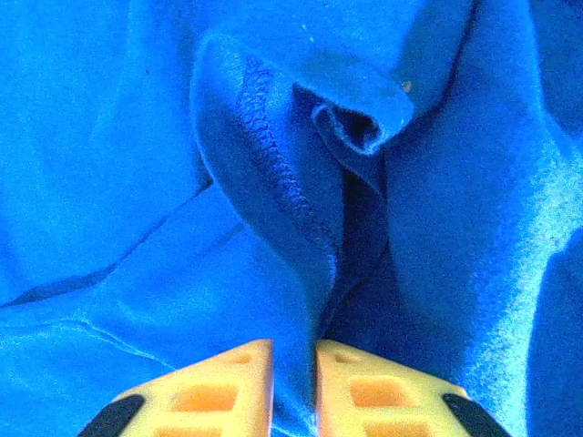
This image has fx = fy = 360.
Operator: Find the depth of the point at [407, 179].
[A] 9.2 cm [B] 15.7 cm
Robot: A
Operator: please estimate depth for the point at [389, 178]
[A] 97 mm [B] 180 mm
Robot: A
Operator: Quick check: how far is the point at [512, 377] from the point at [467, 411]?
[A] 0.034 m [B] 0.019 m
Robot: A
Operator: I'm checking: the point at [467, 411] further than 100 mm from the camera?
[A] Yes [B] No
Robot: B
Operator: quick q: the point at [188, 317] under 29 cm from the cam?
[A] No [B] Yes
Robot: B
